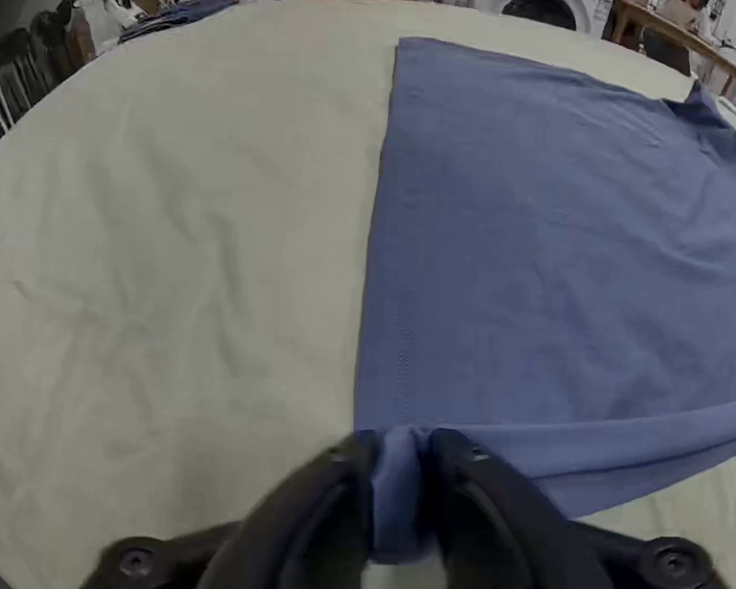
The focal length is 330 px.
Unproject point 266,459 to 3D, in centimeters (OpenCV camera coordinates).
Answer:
(-4.0, 6.4, 11.6)

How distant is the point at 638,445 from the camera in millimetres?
96

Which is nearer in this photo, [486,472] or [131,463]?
[486,472]

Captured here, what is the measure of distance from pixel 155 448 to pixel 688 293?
0.988 ft

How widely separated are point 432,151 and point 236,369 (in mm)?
173

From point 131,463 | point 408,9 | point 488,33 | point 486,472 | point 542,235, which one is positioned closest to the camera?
point 486,472

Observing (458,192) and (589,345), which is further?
(458,192)

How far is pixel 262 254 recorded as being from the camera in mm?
159

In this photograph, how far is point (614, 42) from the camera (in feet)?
3.04

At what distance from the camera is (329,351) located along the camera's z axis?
0.448ft

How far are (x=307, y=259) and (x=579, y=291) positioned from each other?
0.14 m

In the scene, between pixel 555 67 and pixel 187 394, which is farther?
pixel 555 67

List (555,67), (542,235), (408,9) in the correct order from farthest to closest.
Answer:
(408,9)
(555,67)
(542,235)

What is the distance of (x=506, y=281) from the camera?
0.15 meters

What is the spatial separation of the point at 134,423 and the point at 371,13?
68.2cm

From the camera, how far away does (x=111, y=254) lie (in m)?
0.16

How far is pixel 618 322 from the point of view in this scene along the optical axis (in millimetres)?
140

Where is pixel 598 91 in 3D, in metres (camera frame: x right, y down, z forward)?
(0.262, -0.236, 0.275)

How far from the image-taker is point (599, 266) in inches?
6.14

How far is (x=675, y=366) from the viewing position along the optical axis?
11.5 centimetres

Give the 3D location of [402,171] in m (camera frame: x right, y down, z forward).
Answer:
(0.020, -0.074, 0.191)

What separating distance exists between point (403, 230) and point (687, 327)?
0.18m

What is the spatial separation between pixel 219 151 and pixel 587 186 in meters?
0.26
